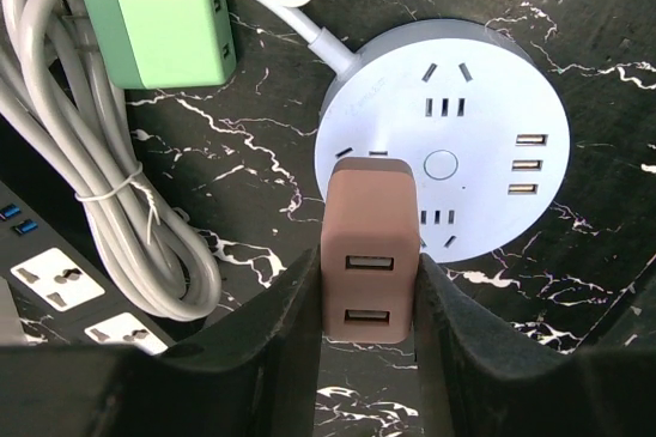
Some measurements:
Q: How far away from the viewer does the loose green charger sit? (Unit: m) Just the number.
A: 0.172
Q: I'm curious how wide the brownish-pink plug is. (Unit: m) Just the number.
A: 0.025
Q: Along the viewing direction, how far away is the round pale-blue power strip? (Unit: m) Just the number.
A: 0.197
Q: Give an estimate of the overall length of the brownish-pink plug. (Unit: m) Just the number.
A: 0.054
